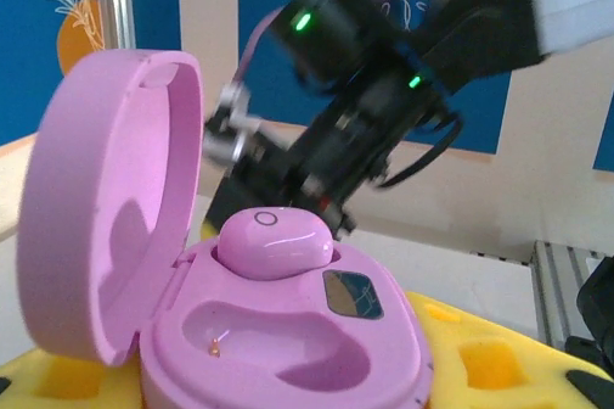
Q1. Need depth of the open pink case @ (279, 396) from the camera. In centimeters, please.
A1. Its depth is about 5.4 cm.

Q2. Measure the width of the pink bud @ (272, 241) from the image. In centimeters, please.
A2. 2.1 cm wide.

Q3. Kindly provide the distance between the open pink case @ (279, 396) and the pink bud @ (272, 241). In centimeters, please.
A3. Around 3.0 cm, point to point.

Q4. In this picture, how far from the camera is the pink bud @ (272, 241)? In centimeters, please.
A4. The pink bud @ (272, 241) sits about 8.1 cm away.

